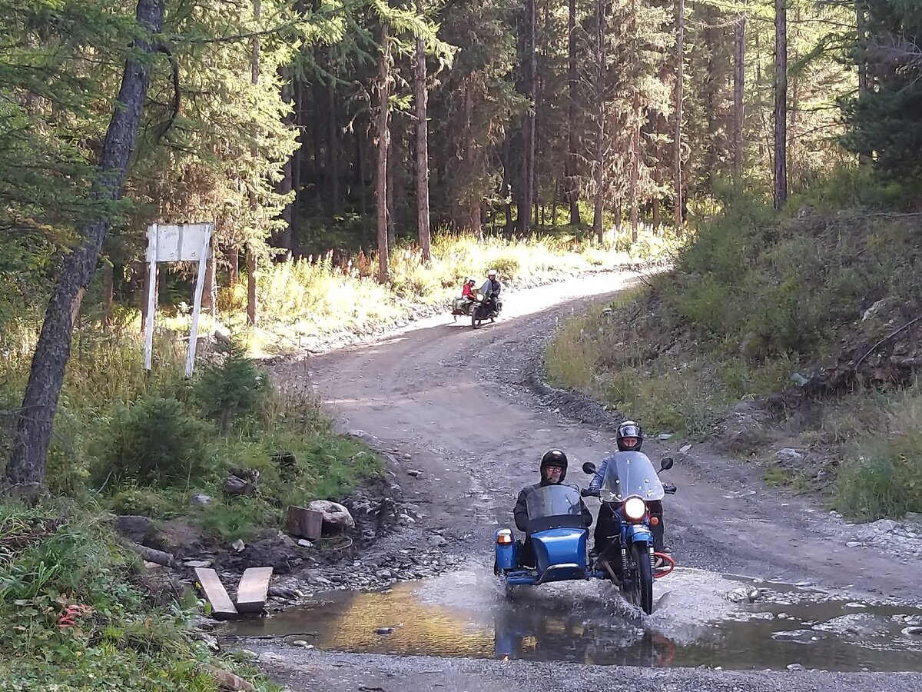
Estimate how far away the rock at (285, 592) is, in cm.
878.1
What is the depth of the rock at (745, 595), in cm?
844.5
